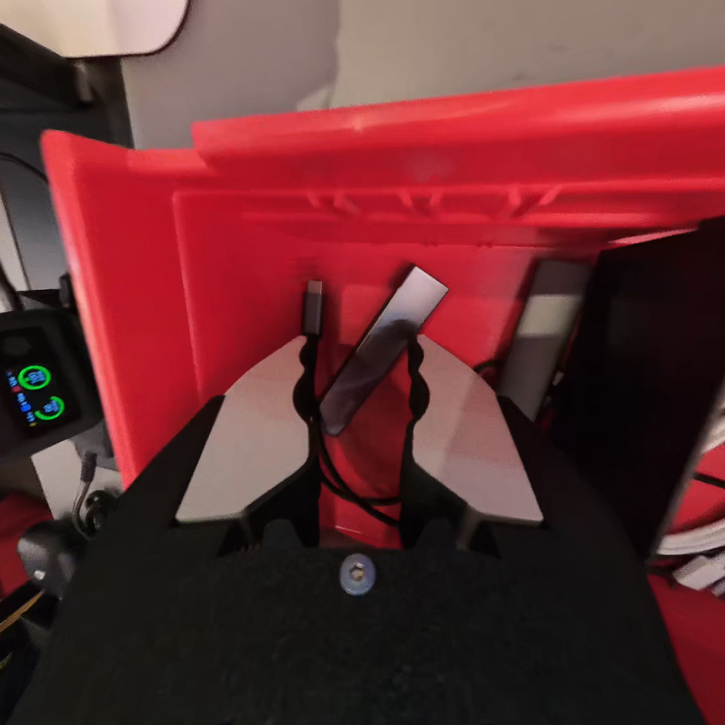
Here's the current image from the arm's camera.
additional distance the surface at (583, 279) beyond the surface at (309, 680) (inches): 3.1
point-to-point distance the surface at (583, 279)–the surface at (192, 122) (inches): 7.8
nearest to cam (the surface at (258, 432)|the surface at (406, 411)): surface at (258, 432)
